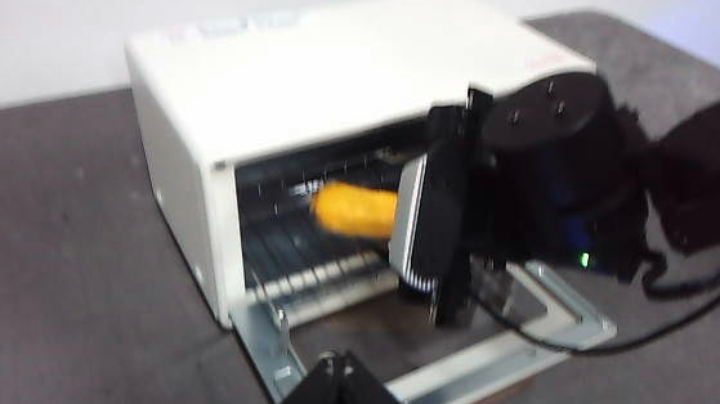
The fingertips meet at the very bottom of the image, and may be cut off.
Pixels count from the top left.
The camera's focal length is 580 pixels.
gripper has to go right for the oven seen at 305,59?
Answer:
no
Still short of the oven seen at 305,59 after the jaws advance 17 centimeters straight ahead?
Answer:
yes
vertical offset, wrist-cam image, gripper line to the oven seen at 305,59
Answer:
5.1 centimeters up
